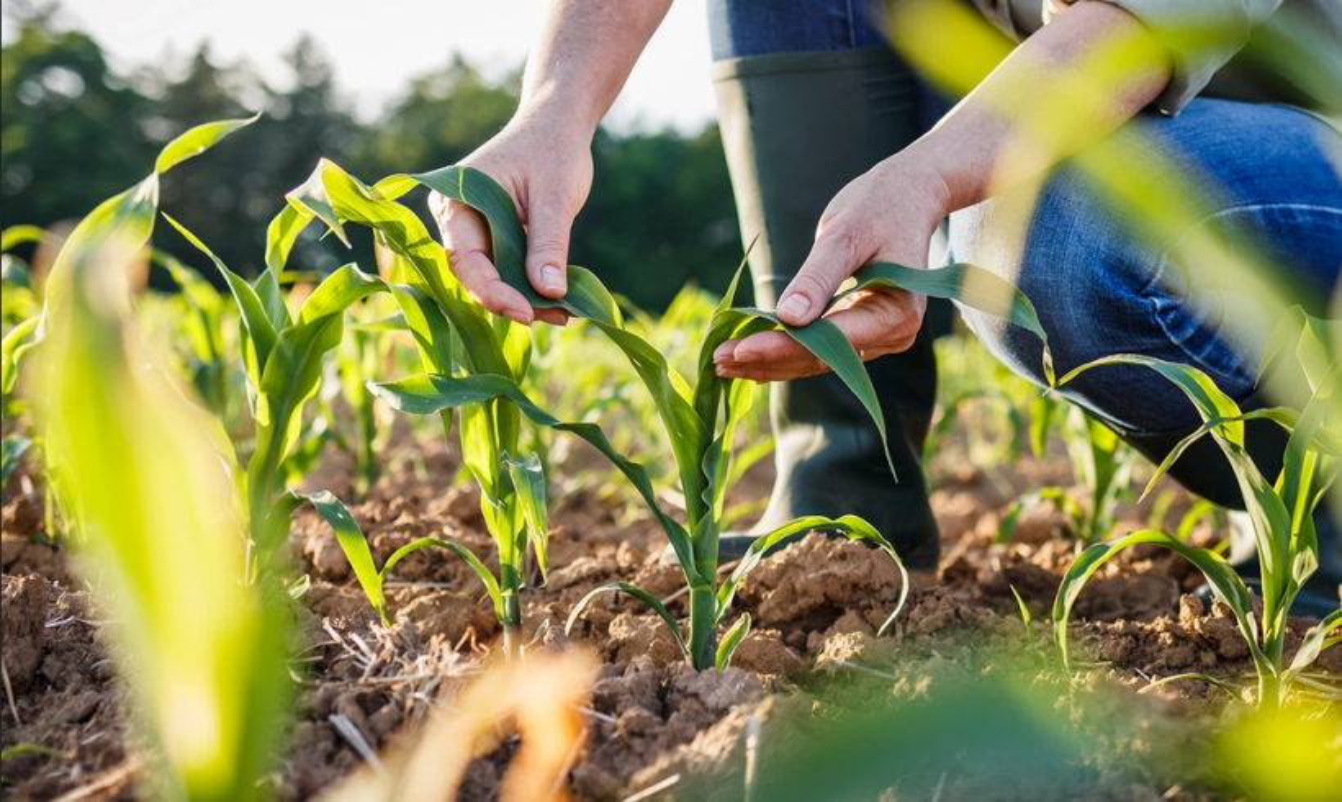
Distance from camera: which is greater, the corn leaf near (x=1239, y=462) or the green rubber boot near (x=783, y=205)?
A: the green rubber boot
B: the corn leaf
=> A: the green rubber boot
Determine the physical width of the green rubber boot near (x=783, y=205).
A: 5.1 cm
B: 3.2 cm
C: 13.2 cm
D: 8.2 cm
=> C: 13.2 cm
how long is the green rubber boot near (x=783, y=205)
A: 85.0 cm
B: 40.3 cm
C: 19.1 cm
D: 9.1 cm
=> B: 40.3 cm
